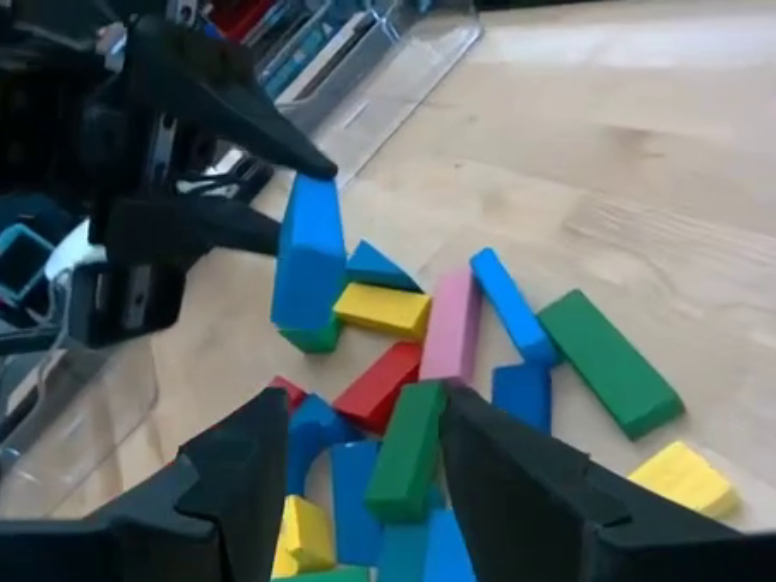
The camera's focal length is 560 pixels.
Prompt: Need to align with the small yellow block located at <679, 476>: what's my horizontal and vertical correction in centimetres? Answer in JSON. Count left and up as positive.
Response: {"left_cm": -12, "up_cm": -7}

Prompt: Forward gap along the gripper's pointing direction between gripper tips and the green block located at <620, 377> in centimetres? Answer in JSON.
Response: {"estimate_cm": 11}

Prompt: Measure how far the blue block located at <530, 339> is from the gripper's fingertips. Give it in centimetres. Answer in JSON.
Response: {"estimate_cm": 17}

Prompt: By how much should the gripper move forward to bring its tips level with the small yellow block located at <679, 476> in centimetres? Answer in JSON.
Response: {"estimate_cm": 7}

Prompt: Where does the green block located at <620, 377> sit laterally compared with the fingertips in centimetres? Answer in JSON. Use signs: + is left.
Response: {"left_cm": -11}

